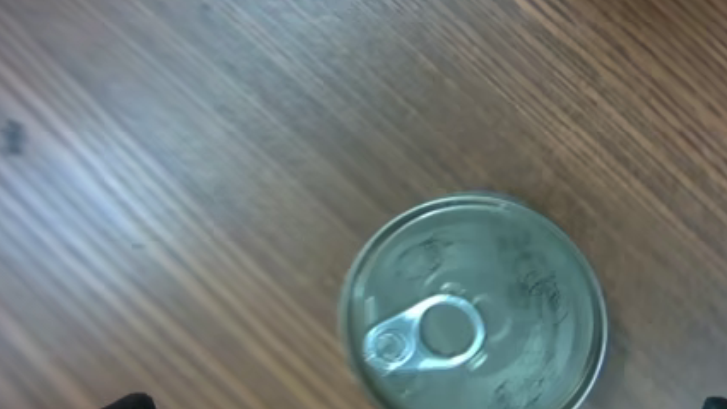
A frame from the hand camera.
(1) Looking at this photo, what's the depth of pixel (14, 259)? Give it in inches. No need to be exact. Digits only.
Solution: 9
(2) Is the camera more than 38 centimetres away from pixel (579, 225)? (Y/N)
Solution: N.
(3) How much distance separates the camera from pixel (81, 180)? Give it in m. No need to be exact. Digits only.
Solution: 0.22
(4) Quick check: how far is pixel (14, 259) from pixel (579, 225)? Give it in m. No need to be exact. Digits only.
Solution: 0.21
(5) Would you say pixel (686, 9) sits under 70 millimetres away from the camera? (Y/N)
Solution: N.
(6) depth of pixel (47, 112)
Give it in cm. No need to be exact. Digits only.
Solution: 22
